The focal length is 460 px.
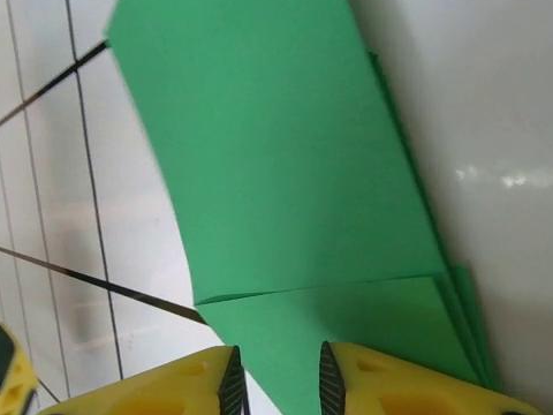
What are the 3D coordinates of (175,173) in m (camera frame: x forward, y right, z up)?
(0.142, -0.032, 0.011)

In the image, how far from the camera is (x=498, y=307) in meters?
0.07

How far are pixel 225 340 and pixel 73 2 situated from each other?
157mm

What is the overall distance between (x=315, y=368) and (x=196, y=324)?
5.6 centimetres

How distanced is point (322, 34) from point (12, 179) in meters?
0.31

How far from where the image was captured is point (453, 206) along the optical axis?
0.08 meters

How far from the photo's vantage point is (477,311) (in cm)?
7.7

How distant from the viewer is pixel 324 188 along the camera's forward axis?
0.10 metres

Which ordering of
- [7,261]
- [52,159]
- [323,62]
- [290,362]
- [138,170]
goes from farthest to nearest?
[7,261]
[52,159]
[138,170]
[290,362]
[323,62]

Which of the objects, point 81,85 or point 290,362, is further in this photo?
point 81,85

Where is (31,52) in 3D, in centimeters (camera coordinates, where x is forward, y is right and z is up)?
(24.7, -13.6, 8.6)

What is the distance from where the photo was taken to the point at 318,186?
97 millimetres

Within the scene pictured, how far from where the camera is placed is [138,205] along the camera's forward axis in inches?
6.74

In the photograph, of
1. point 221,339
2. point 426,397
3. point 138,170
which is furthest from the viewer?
point 138,170

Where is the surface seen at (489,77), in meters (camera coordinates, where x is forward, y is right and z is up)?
(0.070, 0.033, 0.020)

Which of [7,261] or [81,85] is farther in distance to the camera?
[7,261]

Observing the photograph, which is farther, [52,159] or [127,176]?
[52,159]

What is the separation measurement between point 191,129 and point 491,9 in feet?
0.28

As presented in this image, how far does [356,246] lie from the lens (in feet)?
0.30

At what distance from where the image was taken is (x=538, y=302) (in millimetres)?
70

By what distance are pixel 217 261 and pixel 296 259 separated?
3.5cm

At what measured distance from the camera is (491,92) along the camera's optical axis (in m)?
0.07

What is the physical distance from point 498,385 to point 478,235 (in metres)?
0.03
